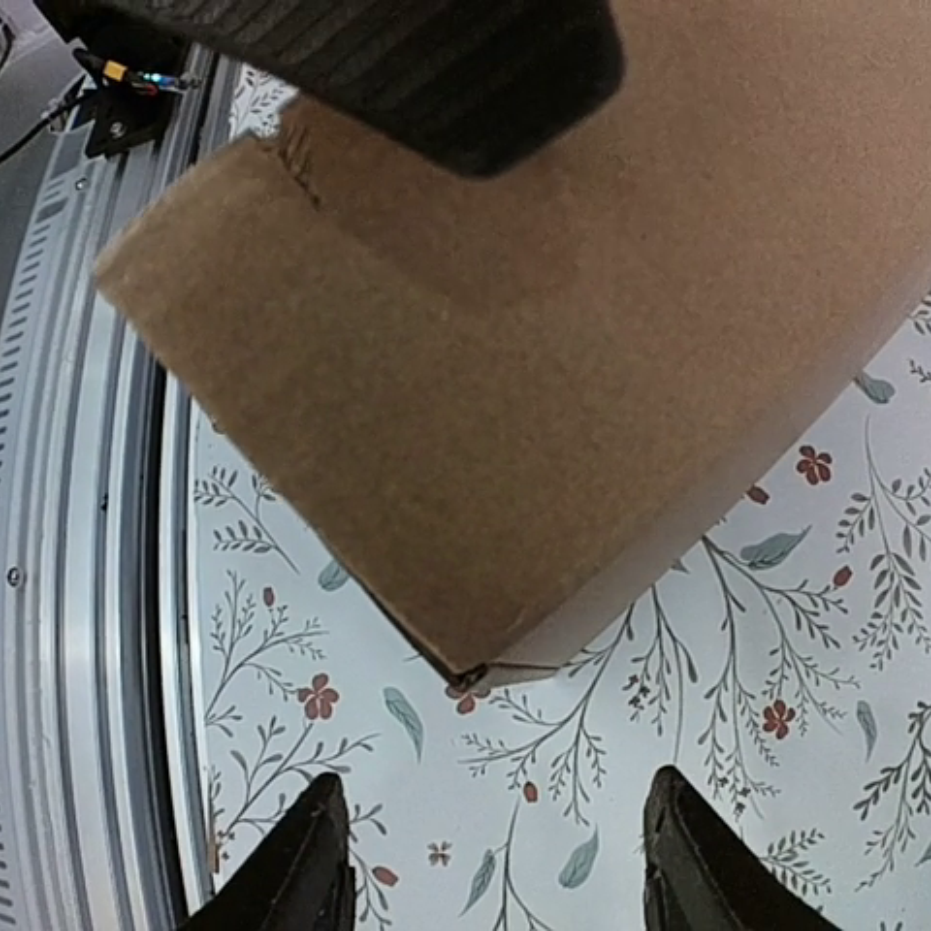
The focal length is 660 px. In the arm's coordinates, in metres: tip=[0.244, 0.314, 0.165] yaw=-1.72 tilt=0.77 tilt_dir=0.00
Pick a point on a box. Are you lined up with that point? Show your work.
Box: pixel (400, 286)
Where the gripper would land, going straight down: (553, 727)
Error right in the image ≈ -0.002 m
Error up in the image ≈ 0.059 m
Image right, in the arm's axes = (cos(yaw), sin(yaw)) = (cos(-1.72), sin(-1.72)) = (-0.149, -0.989)
Image up, in the arm's axes = (-sin(yaw), cos(yaw)) = (0.989, -0.149)
Move = error right · image right + error up · image up = -0.002 · (-0.149, -0.989) + 0.059 · (0.989, -0.149) = (0.059, -0.007) m
Target = tip + move = (0.244, 0.314) + (0.059, -0.007) = (0.303, 0.307) m
Distance to move = √(0.059² + (-0.007)²) = 0.059 m
Lined up (within 0.02 m)? 0.059 ≥ 0.02, so no
